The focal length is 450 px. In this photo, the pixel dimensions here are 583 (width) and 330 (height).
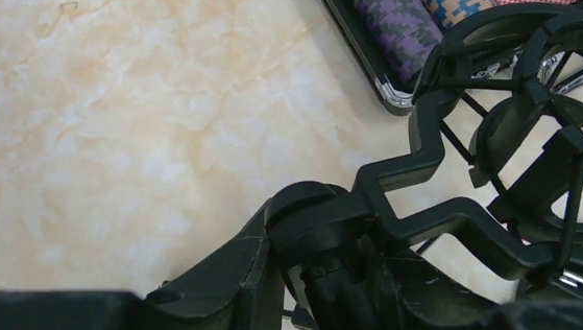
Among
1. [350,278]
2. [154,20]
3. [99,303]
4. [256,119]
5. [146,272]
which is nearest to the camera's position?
[99,303]

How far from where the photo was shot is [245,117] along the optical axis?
32.0 centimetres

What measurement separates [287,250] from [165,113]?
24.7 centimetres

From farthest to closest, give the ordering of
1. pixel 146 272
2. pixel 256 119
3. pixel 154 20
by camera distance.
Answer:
pixel 154 20 > pixel 256 119 > pixel 146 272

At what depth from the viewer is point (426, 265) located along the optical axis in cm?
9.2

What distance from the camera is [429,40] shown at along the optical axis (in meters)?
0.274

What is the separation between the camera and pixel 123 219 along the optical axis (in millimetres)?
306

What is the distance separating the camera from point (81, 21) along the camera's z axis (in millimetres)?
352

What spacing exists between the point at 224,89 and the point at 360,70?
0.324 feet

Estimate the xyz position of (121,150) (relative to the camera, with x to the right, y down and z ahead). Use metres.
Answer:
(-0.117, -0.010, 0.320)

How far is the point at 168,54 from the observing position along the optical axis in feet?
1.109

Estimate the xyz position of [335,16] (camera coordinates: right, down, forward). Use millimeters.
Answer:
(31, -104, 313)

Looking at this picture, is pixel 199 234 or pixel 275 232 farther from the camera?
pixel 199 234

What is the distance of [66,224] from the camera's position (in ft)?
1.013

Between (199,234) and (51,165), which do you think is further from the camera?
(51,165)

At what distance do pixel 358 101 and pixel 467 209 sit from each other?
0.223 m

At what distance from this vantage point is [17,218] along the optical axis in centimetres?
31.2

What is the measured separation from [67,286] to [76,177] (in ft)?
0.238

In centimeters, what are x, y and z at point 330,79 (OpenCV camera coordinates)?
(2.8, -6.1, 32.3)

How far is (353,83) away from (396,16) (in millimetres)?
58

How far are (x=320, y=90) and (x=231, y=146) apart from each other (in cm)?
7.5

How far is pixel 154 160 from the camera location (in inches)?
12.44
